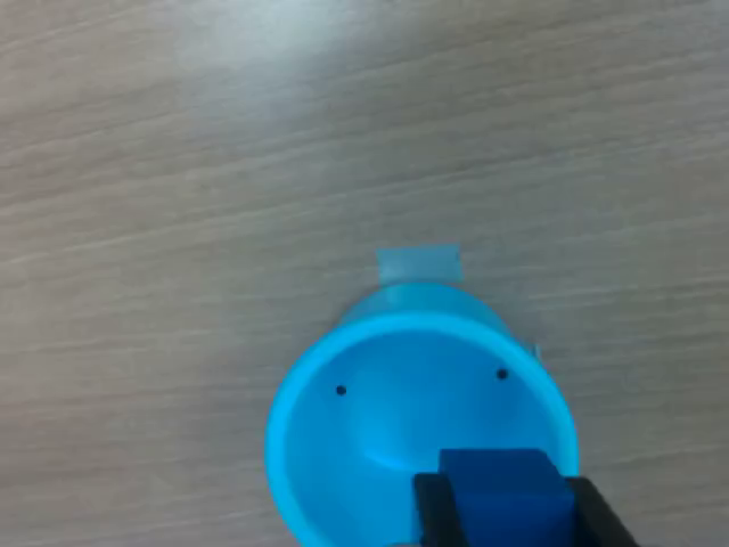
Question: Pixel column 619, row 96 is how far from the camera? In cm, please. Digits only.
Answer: 26.2

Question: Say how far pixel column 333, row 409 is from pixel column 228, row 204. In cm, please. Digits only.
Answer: 9.5

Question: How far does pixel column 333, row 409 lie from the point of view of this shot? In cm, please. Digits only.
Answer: 28.6

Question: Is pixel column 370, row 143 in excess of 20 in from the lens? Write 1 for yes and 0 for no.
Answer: 0

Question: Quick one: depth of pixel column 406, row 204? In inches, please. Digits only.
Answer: 11.0

